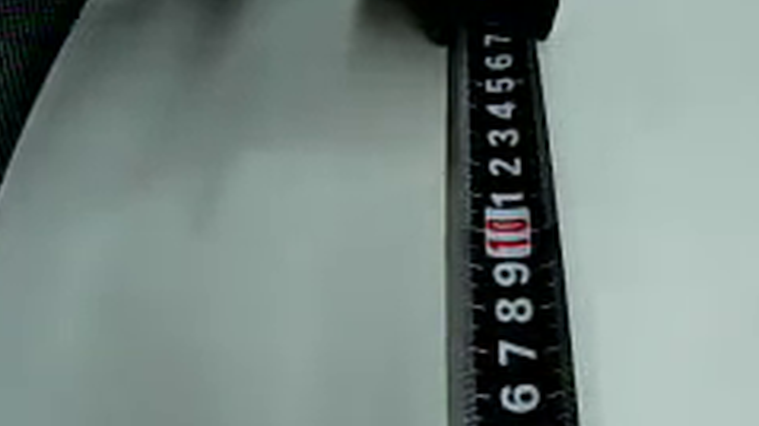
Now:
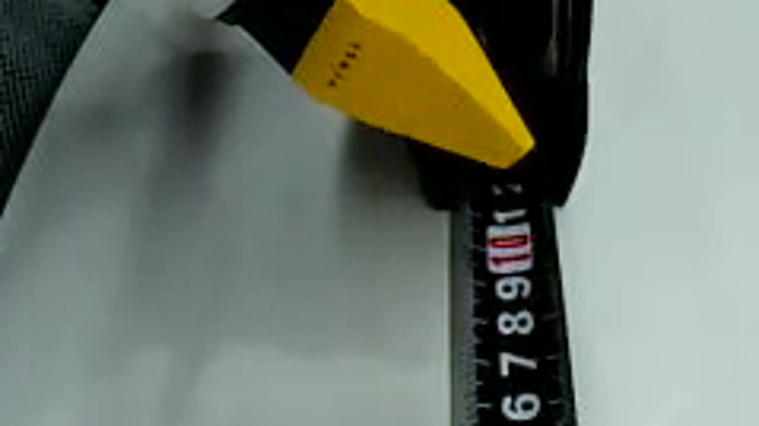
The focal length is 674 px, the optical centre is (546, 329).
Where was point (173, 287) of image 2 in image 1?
[200, 128]
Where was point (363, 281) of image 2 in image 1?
[370, 109]
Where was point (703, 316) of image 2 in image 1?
[662, 130]
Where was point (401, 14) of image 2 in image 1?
out of view
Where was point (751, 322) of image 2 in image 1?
[705, 136]
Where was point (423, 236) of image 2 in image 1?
[422, 75]
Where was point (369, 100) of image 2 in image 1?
out of view
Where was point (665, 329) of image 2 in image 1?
[629, 139]
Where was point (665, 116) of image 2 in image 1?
out of view
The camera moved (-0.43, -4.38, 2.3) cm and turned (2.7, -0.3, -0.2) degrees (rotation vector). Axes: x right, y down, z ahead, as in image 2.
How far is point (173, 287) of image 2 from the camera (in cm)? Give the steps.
Match in image 1: (200, 128)
Lens distortion: too large to triangulate
Depth by eye ≈ 16.7 cm
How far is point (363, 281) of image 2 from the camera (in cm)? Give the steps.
Match in image 1: (370, 109)
Lens distortion: too large to triangulate
Depth by eye ≈ 16.6 cm
